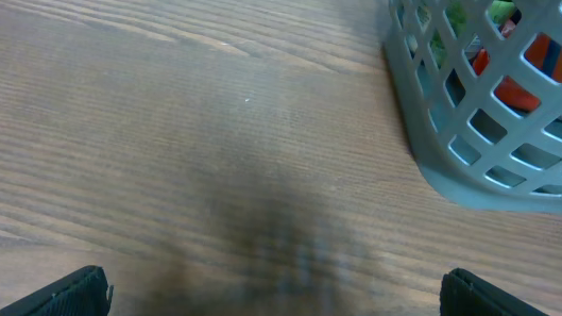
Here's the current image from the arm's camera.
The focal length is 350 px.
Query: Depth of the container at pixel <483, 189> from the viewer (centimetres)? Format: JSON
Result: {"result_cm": 21.6}
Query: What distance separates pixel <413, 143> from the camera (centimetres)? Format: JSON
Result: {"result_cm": 25.9}
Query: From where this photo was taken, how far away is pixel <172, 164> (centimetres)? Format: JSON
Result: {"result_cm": 22.2}
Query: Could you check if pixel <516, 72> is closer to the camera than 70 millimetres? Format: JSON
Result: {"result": false}
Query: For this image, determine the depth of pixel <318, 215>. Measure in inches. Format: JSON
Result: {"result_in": 8.6}
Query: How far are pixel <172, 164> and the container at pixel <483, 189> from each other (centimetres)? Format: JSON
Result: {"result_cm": 19.7}
